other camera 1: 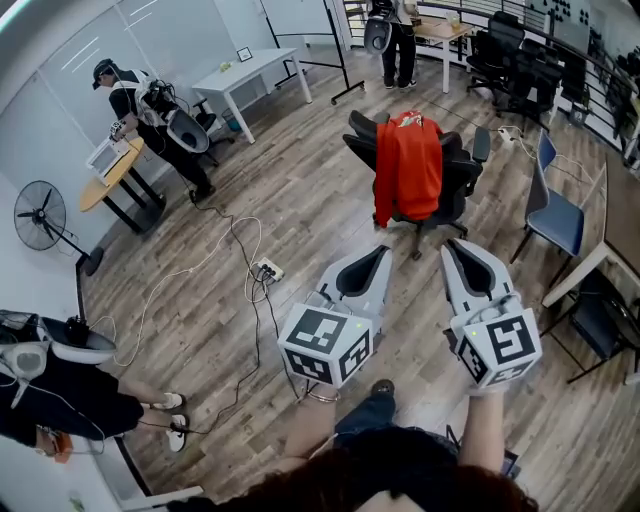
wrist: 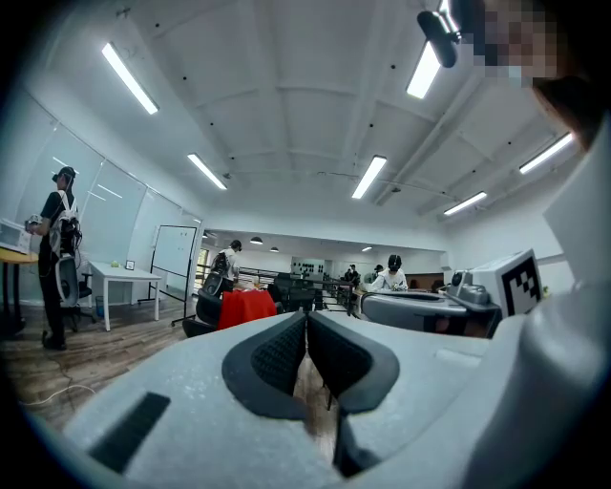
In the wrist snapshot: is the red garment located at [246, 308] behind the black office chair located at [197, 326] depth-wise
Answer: No.
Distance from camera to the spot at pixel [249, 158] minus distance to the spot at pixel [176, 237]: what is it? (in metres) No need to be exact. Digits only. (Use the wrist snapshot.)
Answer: 1.0
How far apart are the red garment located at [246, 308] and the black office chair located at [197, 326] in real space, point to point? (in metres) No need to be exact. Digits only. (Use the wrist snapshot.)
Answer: 0.4
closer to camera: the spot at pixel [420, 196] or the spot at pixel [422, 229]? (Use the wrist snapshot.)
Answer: spot at pixel [420, 196]
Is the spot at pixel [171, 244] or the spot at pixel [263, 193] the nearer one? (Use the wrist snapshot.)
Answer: spot at pixel [171, 244]
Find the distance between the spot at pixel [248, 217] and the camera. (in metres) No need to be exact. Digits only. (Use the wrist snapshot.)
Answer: 4.2
